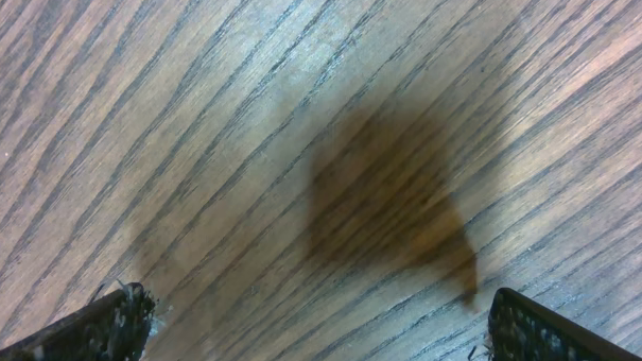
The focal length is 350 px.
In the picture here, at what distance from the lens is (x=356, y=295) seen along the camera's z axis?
10.8 cm

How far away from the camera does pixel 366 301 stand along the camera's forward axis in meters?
0.108

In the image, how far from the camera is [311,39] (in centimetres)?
9.6

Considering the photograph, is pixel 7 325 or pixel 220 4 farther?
pixel 7 325

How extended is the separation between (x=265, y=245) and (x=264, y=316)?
24 millimetres

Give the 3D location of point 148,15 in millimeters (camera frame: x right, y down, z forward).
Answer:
(-50, -48, 99)

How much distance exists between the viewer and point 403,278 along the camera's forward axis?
106mm

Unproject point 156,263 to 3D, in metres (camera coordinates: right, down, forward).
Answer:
(-0.054, 0.027, 0.113)

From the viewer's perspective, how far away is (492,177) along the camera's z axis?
98 mm

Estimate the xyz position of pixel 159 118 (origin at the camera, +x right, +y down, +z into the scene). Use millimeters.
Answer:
(-49, -19, 104)

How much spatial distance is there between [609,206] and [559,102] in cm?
3.4

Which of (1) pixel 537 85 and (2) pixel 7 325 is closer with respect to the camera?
(1) pixel 537 85

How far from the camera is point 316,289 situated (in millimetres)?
109

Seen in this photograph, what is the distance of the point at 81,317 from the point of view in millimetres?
73

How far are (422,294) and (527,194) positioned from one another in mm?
43

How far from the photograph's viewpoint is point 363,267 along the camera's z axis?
0.106 metres

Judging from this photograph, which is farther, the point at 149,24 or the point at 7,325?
the point at 7,325

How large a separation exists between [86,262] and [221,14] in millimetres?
91

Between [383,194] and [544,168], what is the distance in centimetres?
4.6

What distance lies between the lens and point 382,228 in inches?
4.08
